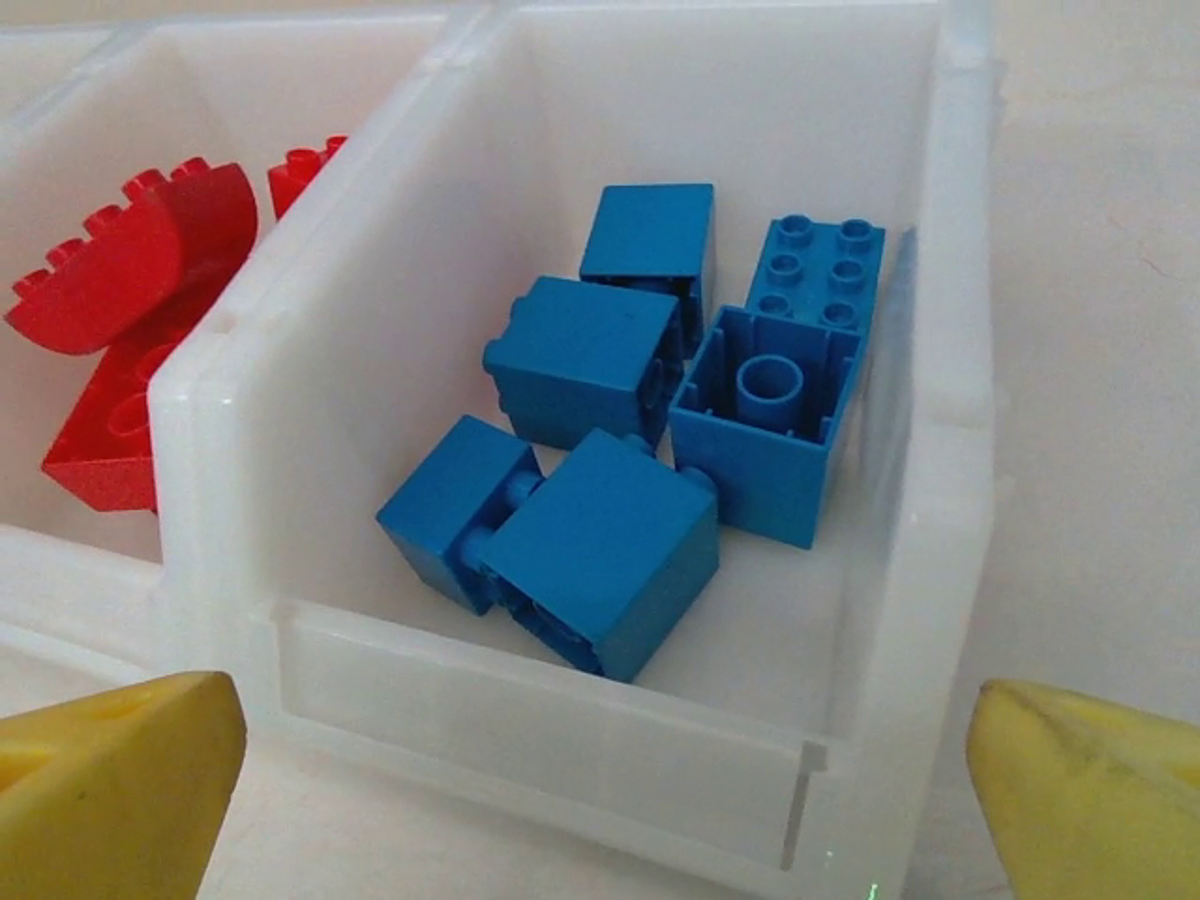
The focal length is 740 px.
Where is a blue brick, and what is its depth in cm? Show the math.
Position in the image: (480, 473)
Endpoints: (424, 580), (500, 429)
Size in the image = √((500 - 424)² + (580 - 429)²) = 169 px
Real size ≈ 3.8 cm
Distance = focal length · real size / size in the image = 740 · 3.8 / 169 = 16.6 cm
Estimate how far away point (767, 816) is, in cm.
10.6
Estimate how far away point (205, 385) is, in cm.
12.1
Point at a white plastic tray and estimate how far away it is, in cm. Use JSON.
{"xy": [760, 764], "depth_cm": 10.5}
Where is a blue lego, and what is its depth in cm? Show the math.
Position in the image: (651, 229)
Endpoints: (580, 270), (711, 270)
Size in the image = 711 - 580 = 131 px
Real size ≈ 3.4 cm
Distance = focal length · real size / size in the image = 740 · 3.4 / 131 = 19.2 cm
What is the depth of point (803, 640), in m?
0.157
